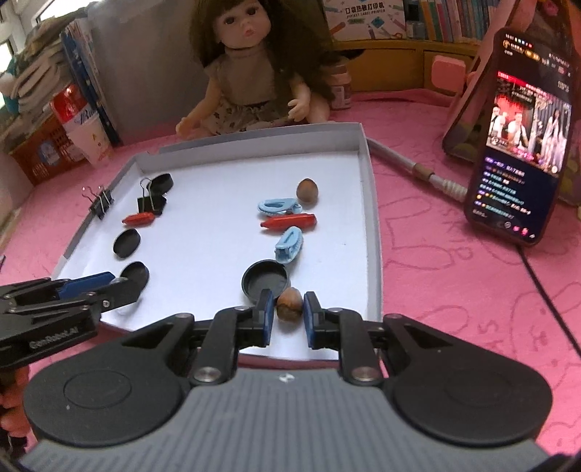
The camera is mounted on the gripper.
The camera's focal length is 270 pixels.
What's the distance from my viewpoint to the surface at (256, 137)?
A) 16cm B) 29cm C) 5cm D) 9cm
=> B
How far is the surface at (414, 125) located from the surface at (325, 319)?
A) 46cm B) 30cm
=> B
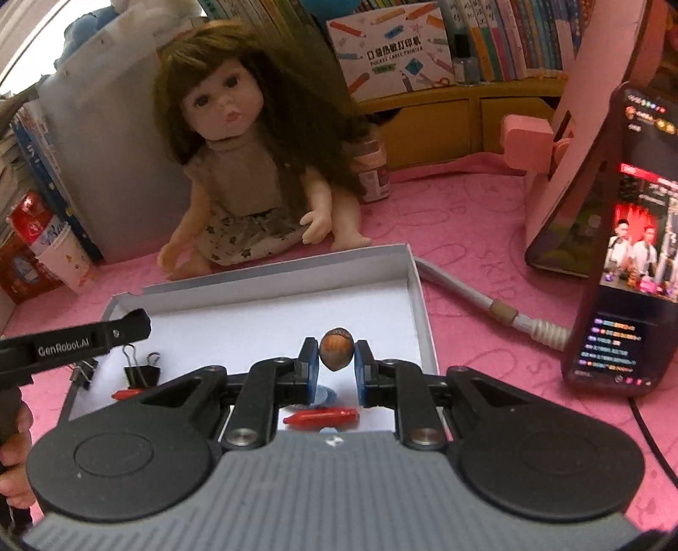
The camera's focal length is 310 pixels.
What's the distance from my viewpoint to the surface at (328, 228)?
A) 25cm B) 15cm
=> A
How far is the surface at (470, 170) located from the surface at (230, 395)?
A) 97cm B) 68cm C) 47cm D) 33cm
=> D
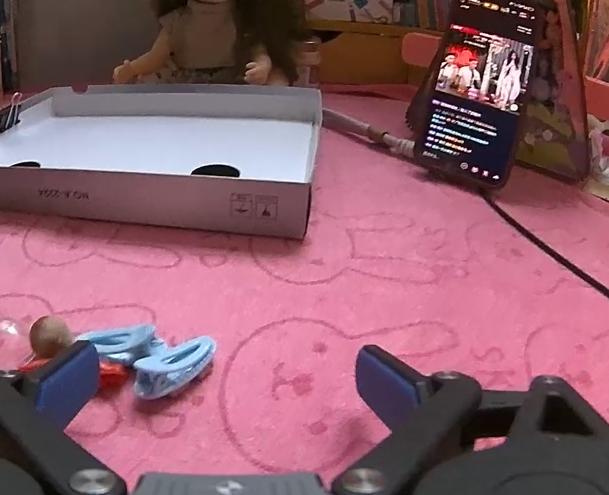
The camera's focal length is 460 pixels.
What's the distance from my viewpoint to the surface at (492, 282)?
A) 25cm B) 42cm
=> A
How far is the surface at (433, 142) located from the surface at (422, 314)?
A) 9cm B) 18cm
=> B
